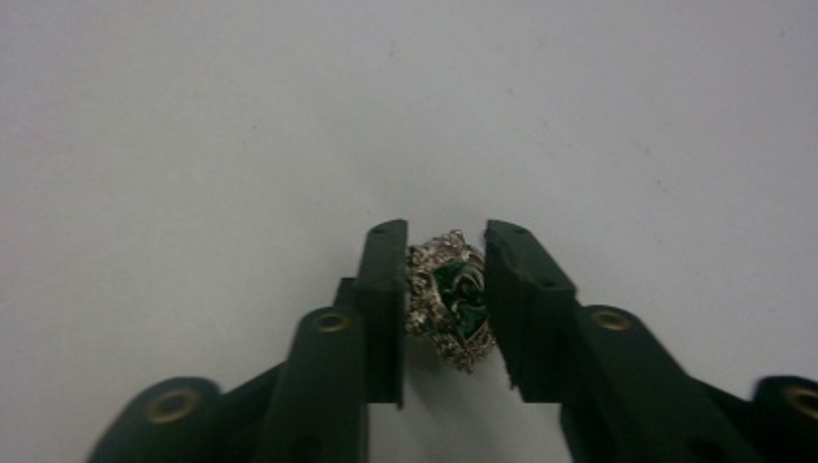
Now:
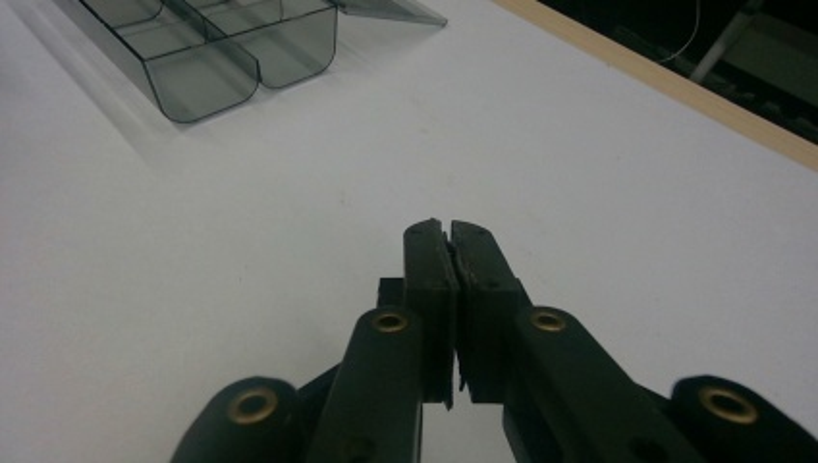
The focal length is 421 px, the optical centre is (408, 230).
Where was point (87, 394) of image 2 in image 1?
[31, 270]
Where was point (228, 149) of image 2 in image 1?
out of view
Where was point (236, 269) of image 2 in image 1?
[241, 127]
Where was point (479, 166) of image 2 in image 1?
[584, 26]
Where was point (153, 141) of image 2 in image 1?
out of view
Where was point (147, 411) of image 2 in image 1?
[108, 302]
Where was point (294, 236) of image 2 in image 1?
[323, 92]
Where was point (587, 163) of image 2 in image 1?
[738, 36]
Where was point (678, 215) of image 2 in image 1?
out of view
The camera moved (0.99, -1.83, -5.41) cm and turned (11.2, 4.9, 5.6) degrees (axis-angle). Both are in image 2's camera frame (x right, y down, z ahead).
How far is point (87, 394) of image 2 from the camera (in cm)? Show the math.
In image 1: (31, 270)
Lens distortion: small
Without the rotation = (31, 270) rotated by (-11.2, -4.9, -5.6) degrees = (-51, 408)
Parallax in x = -51 - 87 = -138 px
Pixels from centre = -51 - 408 = -459 px
Depth = (focal length * move right - pixels from centre * move ahead) / parallax = (421 * 0.99 - (-459) * (-5.41)) / (-138) = (416.79 - 2483.19) / (-138) = -2066.4 / (-138) = 15.0 cm
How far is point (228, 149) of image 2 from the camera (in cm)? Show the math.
In image 1: out of view, so can't triangulate
Estimated depth ≈ 23.4 cm
